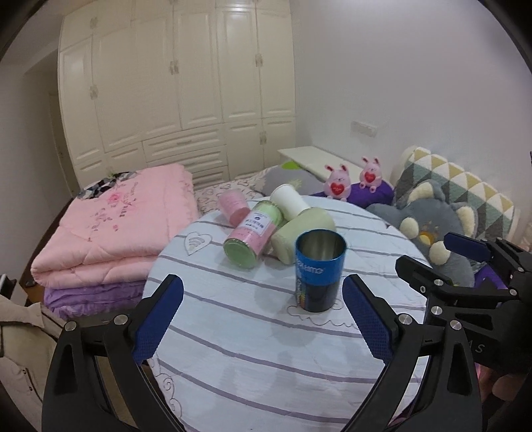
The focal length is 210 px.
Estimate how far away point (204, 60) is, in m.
1.383
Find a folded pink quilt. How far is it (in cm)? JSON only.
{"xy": [113, 228], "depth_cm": 72.3}
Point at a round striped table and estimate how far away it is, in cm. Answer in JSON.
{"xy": [266, 348], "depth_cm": 22.9}
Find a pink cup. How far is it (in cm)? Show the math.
Position in the image: (232, 206)
Edges: (223, 214), (245, 198)
Size in the image = √((245 - 223)² + (214 - 198)²) = 27 px
Real size ≈ 6.0 cm
Distance = focal length · real size / size in the image = 210 · 6.0 / 27 = 46.7 cm
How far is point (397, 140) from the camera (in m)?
1.002
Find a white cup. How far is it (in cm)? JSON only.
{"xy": [288, 200], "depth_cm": 42.7}
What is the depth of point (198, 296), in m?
0.301
